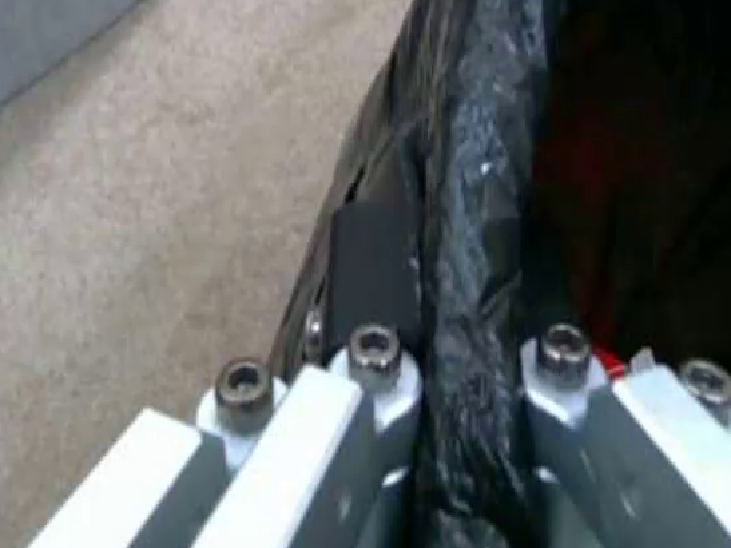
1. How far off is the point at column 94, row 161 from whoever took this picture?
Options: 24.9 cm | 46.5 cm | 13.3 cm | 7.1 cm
46.5 cm
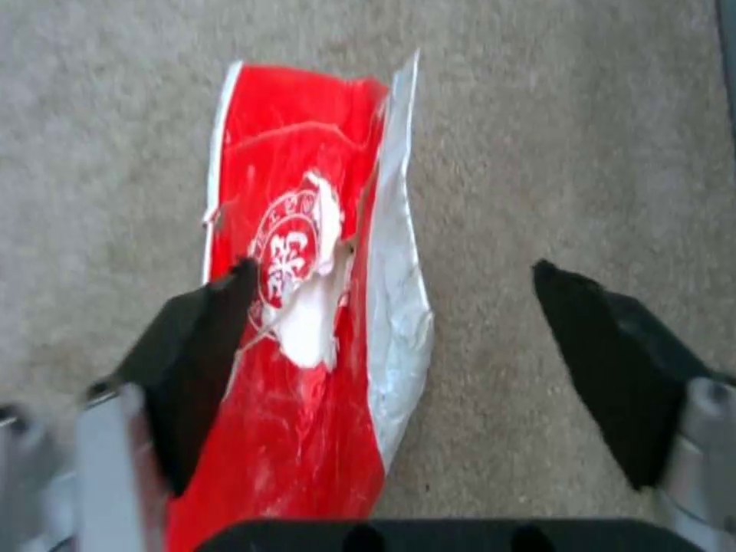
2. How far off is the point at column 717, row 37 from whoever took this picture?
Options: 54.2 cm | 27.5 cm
27.5 cm
